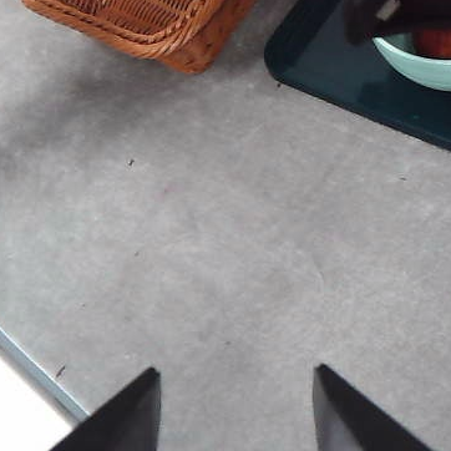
**Approach-axis distance from fingertips to the basket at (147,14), please. Answer in millimetres.**
The basket is 395mm ahead.

**Tell me whether the hand should shift up or down, as the wrist camera sees it, to point at the basket.**
Go up.

